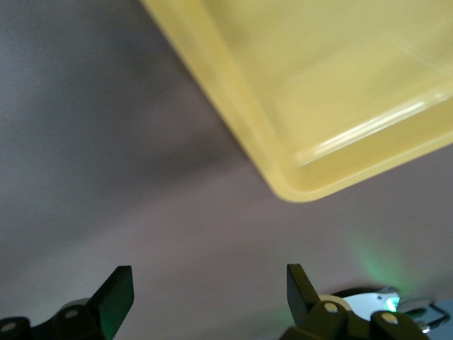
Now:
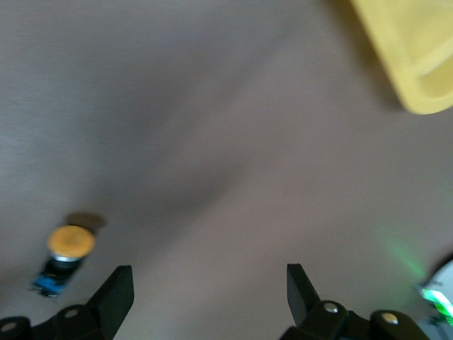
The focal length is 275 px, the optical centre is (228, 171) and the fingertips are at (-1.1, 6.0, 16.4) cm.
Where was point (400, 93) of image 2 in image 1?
[269, 184]
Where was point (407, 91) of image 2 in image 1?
[274, 182]
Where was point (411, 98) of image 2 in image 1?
[279, 188]
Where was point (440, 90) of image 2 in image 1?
[307, 186]
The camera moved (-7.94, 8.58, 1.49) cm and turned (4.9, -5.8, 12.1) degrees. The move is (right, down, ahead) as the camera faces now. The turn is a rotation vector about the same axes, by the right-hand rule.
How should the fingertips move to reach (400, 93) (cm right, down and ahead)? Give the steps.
In image 1: (269, 184)
Lens distortion: small
With the camera's turn undone = (269, 184) rotated by (-4.9, 5.8, -12.1) degrees = (303, 196)
Disparity in y = 196 - 93 = 103 px
Pixels from centre = 196 - 171 = 25 px
Depth = (focal length * move down - pixels from centre * move ahead) / disparity = (275 * 8.58 - 25 * 1.49) / 103 = (2359.5 - 37.25) / 103 = 2322.25 / 103 = 22.5 cm
Right of the camera ≈ 14.3 cm
Down from the camera ≈ -6.5 cm
Offset = (right, down, depth) - fingertips = (14.3, -6.5, 22.5) - (-1.1, 6.0, 16.4) = (15.4, -12.5, 6.1) cm
Between the fingers? no
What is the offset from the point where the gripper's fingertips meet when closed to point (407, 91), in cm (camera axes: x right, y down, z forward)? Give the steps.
In image 1: (274, 182)
Lens distortion: small
With the camera's turn undone = (274, 182) rotated by (-4.9, 5.8, -12.1) degrees = (307, 193)
Disparity in y = 193 - 91 = 102 px
Pixels from centre = 193 - 171 = 22 px
Depth = (focal length * move down - pixels from centre * move ahead) / disparity = (275 * 8.58 - 22 * 1.49) / 102 = (2359.5 - 32.78) / 102 = 2326.72 / 102 = 22.8 cm
Right of the camera ≈ 15.0 cm
Down from the camera ≈ -6.7 cm
Offset = (right, down, depth) - fingertips = (15.0, -6.7, 22.8) - (-1.1, 6.0, 16.4) = (16.1, -12.7, 6.4) cm
Between the fingers? no
